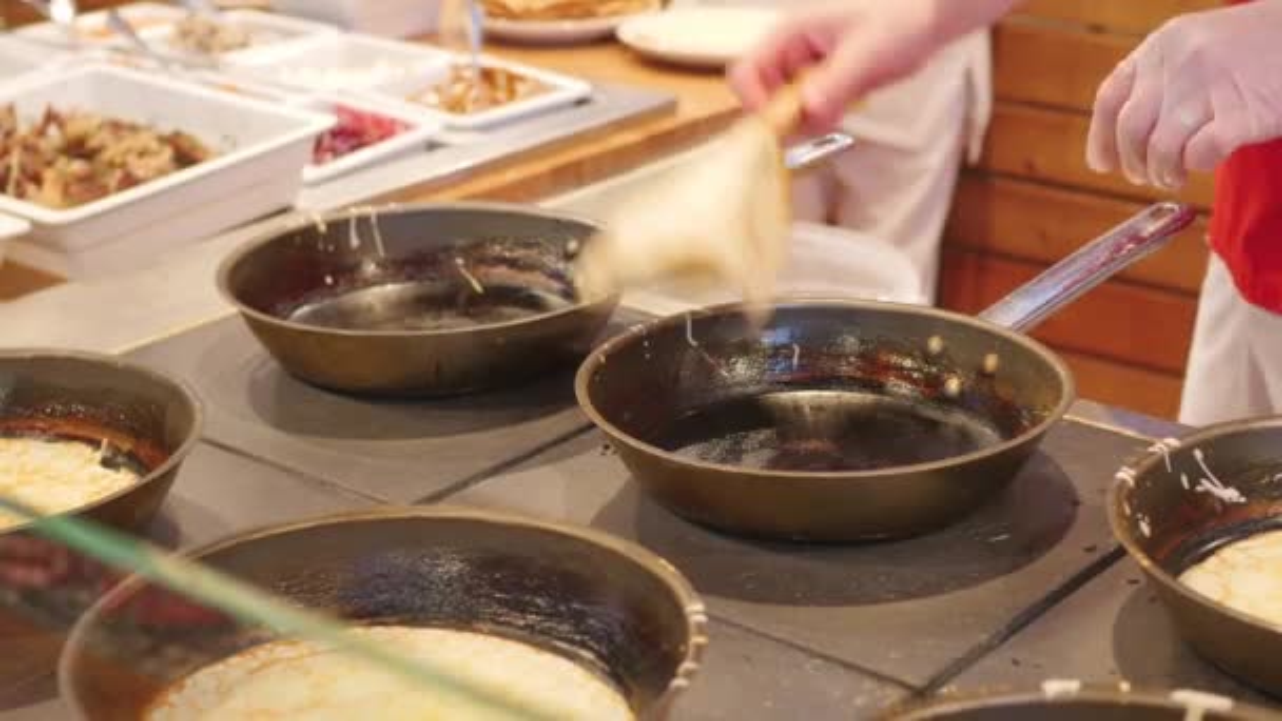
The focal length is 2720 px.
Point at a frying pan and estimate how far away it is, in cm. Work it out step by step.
Pixel: (846, 403)
Opposite edges: (618, 450), (1192, 218)
Size in the image = √((1192 − 618)² + (450 − 218)²) = 619 px
Real size ≈ 36.0 cm
Distance = focal length × real size / size in the image = 2720 × 36.0 / 619 = 158.2 cm
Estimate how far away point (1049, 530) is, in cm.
148.8
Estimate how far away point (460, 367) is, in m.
1.65
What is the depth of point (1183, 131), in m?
1.54
